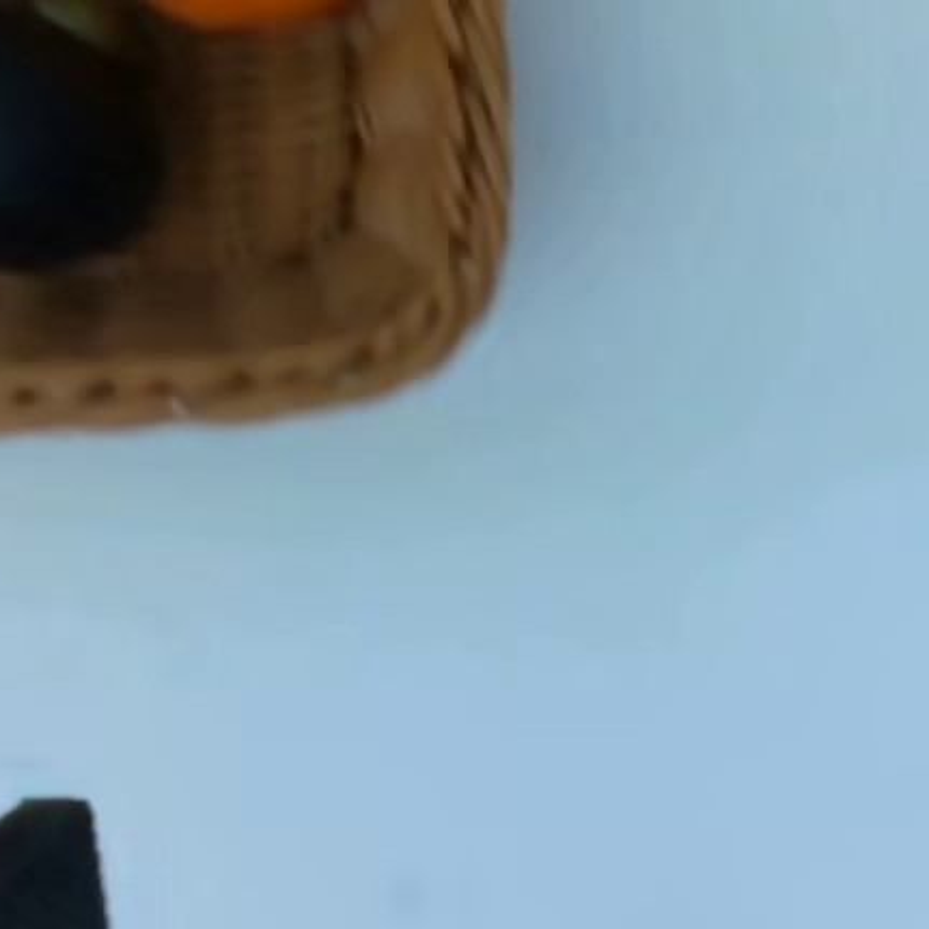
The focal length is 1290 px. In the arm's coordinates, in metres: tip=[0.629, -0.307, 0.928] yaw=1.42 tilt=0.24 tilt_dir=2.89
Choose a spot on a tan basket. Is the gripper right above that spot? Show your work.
Tan basket: pixel (352, 203)
Where the gripper would land: (506, 515)
Offset right in the picture ~ -0.036 m
Offset up in the picture ~ 0.076 m
Picture right, in the arm's axes = (cos(yaw), sin(yaw)) = (cos(1.42), sin(1.42)) = (0.150, 0.989)
Picture up, in the arm's axes = (-sin(yaw), cos(yaw)) = (-0.989, 0.150)
Move = offset right * picture right + offset up * picture up = -0.036 * (0.150, 0.989) + 0.076 * (-0.989, 0.150) = (-0.081, -0.024) m
Goal = tip + move = (0.629, -0.307) + (-0.081, -0.024) = (0.548, -0.331) m
Distance to move = sqrt((-0.081)**2 + (-0.024)**2) = 0.084 m
Lined up (within 0.02 m)? 0.084 >= 0.02, so no
